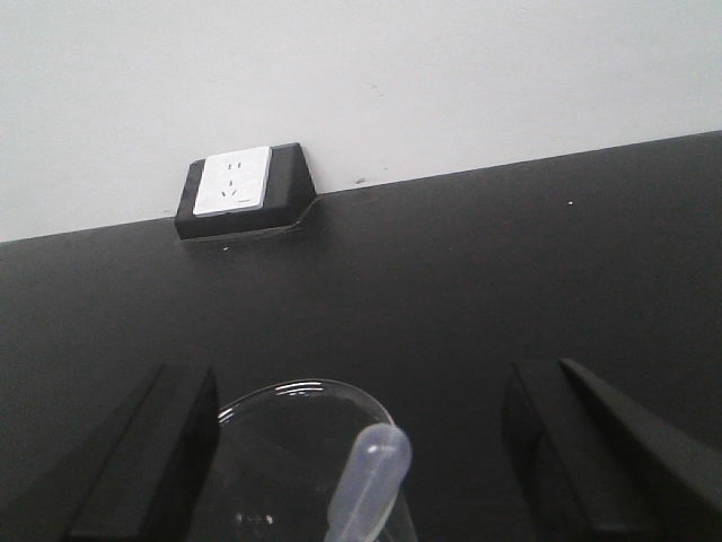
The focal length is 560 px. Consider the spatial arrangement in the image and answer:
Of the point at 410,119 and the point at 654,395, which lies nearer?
the point at 654,395

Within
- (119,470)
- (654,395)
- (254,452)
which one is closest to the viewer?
(119,470)

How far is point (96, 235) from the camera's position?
2.481ft

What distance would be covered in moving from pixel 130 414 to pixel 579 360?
0.273 m

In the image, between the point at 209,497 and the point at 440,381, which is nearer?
the point at 209,497

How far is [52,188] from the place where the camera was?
774mm

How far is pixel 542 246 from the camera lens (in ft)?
1.430

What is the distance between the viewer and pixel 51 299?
1.934 ft

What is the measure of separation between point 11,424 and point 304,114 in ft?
1.356

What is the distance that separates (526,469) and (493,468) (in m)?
0.178

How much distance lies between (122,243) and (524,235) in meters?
0.493

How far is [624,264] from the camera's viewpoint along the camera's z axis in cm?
38.5

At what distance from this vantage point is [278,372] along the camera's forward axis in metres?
0.369

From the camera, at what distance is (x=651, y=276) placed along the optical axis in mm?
366

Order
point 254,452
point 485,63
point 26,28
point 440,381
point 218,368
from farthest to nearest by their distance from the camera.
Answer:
point 26,28, point 485,63, point 218,368, point 440,381, point 254,452

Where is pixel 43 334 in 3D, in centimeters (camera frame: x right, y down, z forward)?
(-29.3, 7.5, 51.8)

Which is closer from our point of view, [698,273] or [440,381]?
[440,381]

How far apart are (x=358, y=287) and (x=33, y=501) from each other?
0.378m

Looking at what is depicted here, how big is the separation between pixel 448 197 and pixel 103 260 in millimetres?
408

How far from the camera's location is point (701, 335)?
30.5 cm

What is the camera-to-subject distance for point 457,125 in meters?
0.608

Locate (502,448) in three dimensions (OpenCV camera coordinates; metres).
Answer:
(0.068, 0.094, 0.270)

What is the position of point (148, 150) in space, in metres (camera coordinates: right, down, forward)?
(-0.270, -0.130, 0.711)
